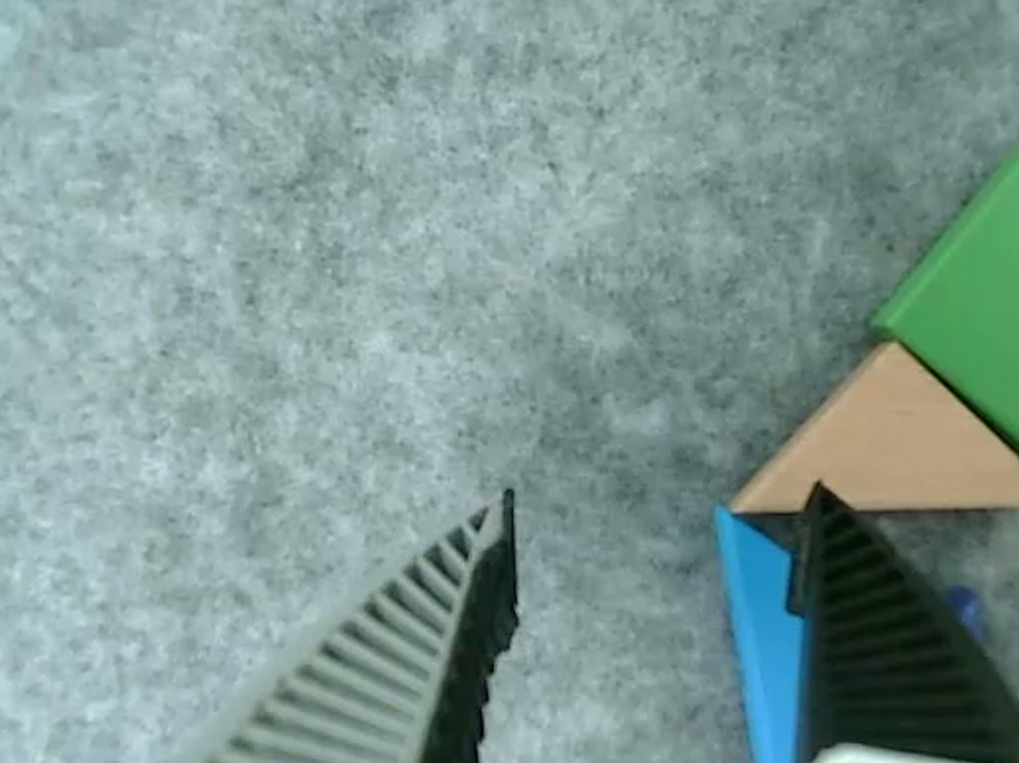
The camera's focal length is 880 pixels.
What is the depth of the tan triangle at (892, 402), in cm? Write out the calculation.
Physical size ≈ 2.4 cm
Endpoints: (891, 343), (895, 510)
Apparent size = √((895 − 891)² + (510 − 343)²) = 167 px
Depth = focal length × physical size ÷ apparent size = 880 × 2.4 ÷ 167 = 12.6 cm
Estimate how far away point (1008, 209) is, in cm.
12.4
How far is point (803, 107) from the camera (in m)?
0.133
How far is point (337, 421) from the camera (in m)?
0.138
